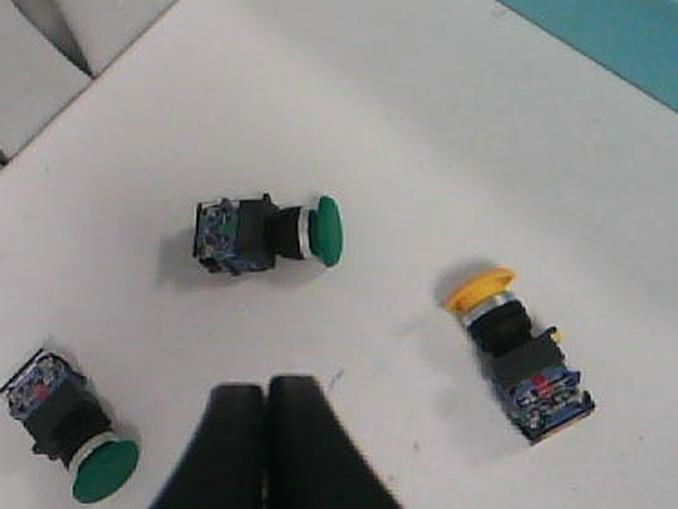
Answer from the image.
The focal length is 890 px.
**The spot at column 204, row 435 closer than the spot at column 578, row 64?**
yes

**Depth to the spot at column 618, row 384, please. [inches] A rough figure will do. Reply in plain English.**
It's roughly 18 in from the lens.

**Range to the spot at column 191, row 475 (inches)? A rough figure will do. Reply in plain English.**
About 3 in from the camera.

**Please report the distance between the lens and the spot at column 549, row 386. [inches] A rough figure will do. Reply in plain English.**
Estimated at 17 in.

